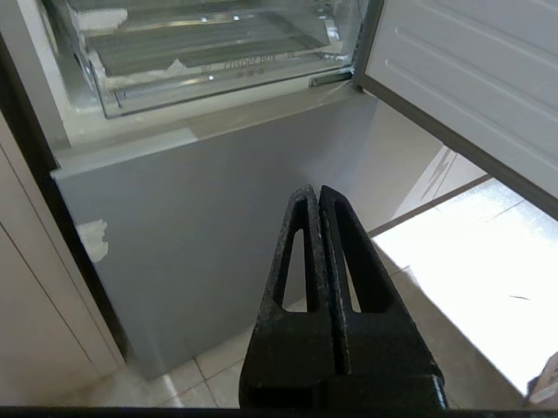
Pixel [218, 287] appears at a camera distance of 893mm.
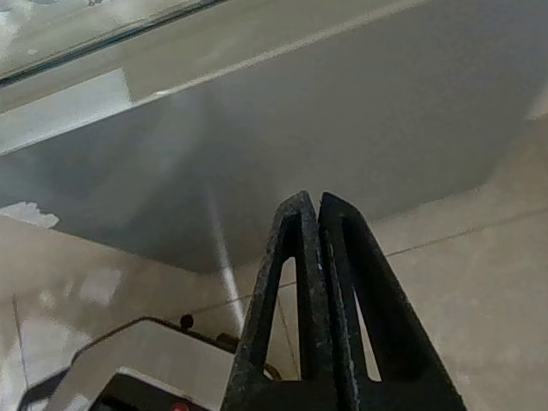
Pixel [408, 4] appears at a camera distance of 404mm.
